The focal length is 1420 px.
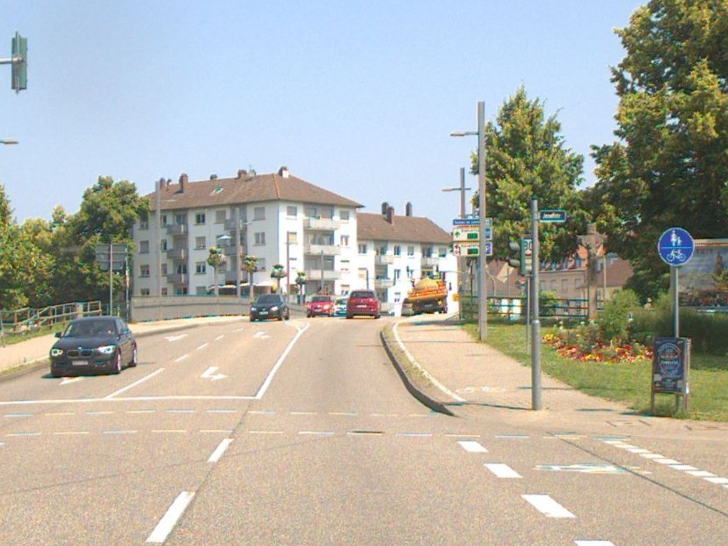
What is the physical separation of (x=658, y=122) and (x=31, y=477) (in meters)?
45.8

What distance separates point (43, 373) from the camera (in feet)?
129

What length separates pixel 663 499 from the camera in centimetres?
1312

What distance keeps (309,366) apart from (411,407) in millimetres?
12677

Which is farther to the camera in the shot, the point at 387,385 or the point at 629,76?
the point at 629,76

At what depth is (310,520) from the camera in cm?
1151

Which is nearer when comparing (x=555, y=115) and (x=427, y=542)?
(x=427, y=542)

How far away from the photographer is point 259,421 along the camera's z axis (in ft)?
75.1

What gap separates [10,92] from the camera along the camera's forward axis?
24.4m

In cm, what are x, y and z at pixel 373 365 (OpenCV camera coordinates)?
(26, 251, 4028)

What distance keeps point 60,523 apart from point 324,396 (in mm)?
18201

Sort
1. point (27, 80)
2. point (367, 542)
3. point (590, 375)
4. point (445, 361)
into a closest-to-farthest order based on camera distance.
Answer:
point (367, 542), point (27, 80), point (590, 375), point (445, 361)

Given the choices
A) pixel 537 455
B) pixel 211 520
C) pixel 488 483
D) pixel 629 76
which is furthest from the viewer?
pixel 629 76

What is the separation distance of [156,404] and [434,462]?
37.7 ft

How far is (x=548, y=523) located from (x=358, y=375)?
24.3 m

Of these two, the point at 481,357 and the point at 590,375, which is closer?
the point at 590,375

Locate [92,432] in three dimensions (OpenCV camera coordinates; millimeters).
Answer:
(-4028, 2252, 20908)

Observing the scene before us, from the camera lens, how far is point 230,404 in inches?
1049

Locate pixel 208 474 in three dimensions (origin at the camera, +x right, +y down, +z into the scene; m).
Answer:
(-1.64, 2.03, 14.95)

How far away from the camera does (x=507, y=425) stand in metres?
22.7

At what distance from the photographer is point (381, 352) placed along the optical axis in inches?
1818

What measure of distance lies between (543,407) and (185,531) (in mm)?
14795

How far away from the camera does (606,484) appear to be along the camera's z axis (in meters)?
14.4
